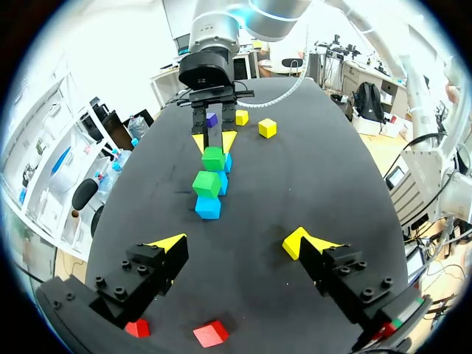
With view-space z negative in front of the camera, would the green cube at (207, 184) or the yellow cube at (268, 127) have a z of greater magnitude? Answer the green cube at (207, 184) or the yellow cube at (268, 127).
the yellow cube
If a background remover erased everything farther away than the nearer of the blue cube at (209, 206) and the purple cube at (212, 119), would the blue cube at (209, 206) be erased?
no
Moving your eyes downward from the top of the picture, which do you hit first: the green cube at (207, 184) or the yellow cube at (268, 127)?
the yellow cube
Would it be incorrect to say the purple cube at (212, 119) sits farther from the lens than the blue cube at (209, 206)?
no
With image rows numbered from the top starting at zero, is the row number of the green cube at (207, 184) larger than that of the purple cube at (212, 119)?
yes
